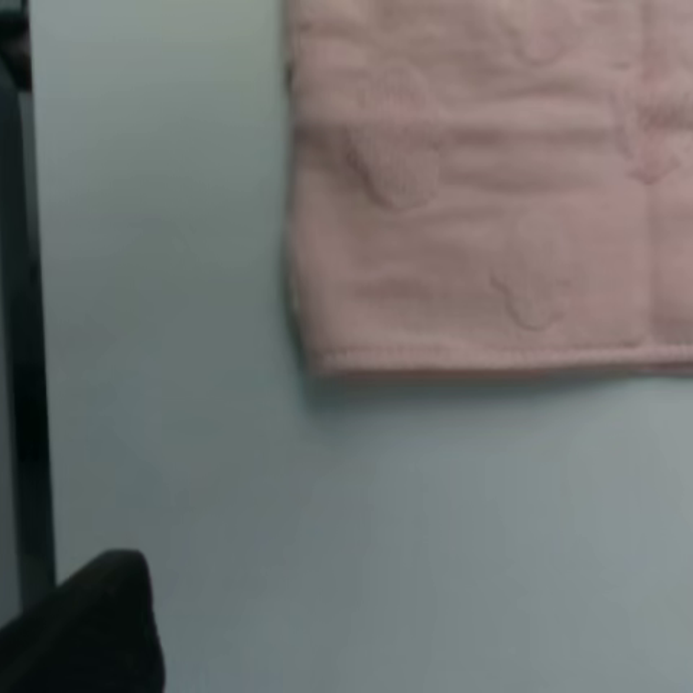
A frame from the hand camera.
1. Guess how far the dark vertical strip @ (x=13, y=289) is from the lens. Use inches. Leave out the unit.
10.7
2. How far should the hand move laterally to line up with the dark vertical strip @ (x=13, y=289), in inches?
left 5.3
